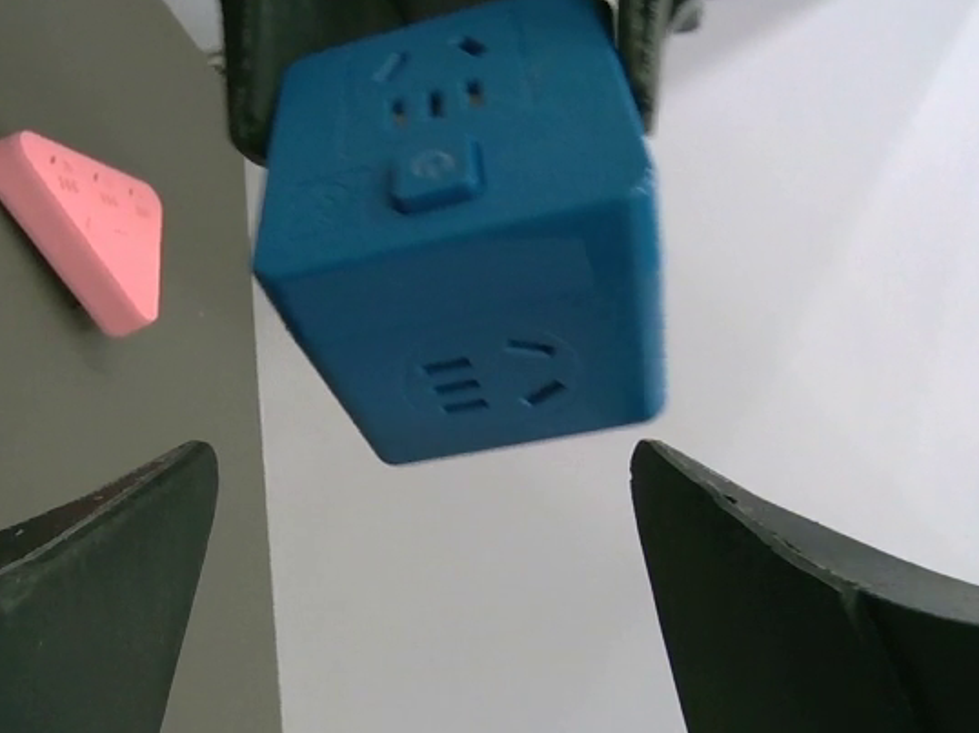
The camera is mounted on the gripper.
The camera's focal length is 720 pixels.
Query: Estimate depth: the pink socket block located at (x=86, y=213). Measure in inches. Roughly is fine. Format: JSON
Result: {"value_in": 17}
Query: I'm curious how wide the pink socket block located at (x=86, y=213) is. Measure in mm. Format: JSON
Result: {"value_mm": 127}
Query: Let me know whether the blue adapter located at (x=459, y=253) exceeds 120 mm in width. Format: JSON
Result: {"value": false}
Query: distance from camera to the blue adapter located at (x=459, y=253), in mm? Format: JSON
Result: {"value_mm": 98}
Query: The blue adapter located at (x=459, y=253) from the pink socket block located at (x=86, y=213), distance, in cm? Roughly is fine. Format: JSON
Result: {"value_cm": 41}
